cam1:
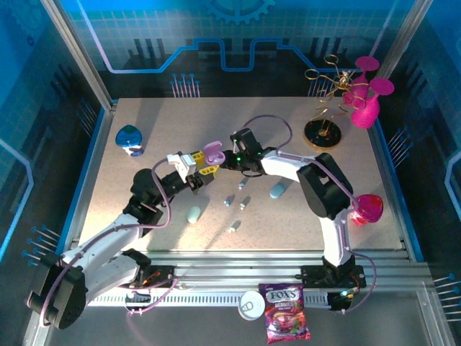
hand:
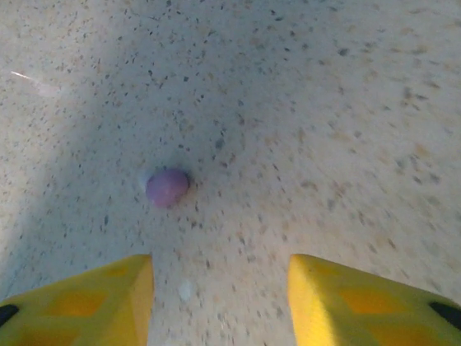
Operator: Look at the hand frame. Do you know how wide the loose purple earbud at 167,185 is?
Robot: 21 mm
